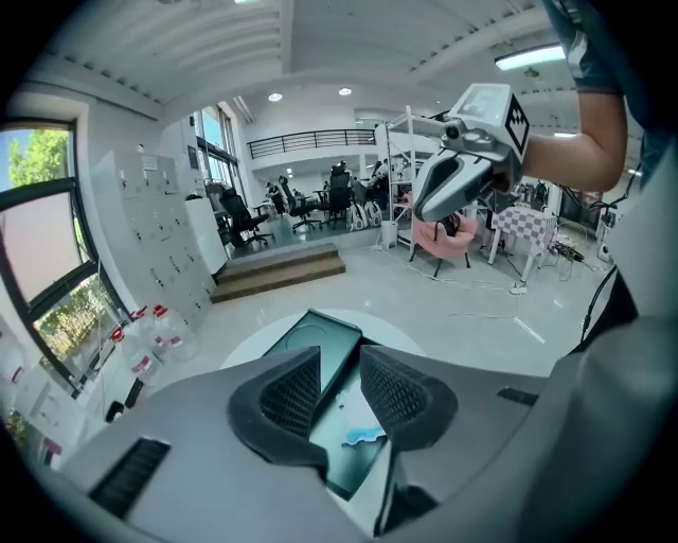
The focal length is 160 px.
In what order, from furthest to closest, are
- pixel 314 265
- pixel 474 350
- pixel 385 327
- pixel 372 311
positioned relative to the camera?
pixel 314 265 → pixel 372 311 → pixel 474 350 → pixel 385 327

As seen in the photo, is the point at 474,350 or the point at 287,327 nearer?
the point at 287,327

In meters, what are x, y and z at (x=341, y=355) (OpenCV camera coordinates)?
(0.008, 0.246, 0.411)

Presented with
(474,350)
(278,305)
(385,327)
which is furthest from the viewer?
(278,305)

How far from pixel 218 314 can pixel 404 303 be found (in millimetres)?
3141

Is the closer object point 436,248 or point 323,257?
point 436,248

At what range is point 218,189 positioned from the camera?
4410mm

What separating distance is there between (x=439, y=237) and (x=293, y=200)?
4.355 metres

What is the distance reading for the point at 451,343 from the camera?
1493mm

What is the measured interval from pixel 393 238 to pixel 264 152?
963.2cm

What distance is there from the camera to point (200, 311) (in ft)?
7.487

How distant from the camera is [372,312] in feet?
7.121

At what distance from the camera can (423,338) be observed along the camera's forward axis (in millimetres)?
1635

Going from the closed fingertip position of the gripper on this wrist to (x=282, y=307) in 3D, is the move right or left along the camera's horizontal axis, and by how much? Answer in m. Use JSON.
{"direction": "left", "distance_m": 0.934}

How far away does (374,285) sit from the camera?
2.719 metres

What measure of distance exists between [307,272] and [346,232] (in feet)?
5.399

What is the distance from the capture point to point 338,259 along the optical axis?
11.614ft

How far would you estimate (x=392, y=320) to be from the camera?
197.0 centimetres

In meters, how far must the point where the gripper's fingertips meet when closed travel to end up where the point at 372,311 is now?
2.211

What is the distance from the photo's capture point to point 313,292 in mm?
2782

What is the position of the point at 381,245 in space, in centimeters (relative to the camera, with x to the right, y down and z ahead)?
(114.6, -57.8, 415.1)

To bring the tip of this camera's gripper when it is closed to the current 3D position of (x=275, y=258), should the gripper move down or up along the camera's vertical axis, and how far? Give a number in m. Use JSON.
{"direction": "up", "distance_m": 0.267}

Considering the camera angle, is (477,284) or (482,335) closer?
(482,335)

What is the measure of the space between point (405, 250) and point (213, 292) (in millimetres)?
4472

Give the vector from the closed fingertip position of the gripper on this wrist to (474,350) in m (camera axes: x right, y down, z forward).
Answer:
(1.476, 0.862, 1.218)

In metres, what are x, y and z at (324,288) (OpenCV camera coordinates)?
(-0.251, 0.389, 2.825)

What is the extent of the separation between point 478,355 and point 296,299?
2.646 m
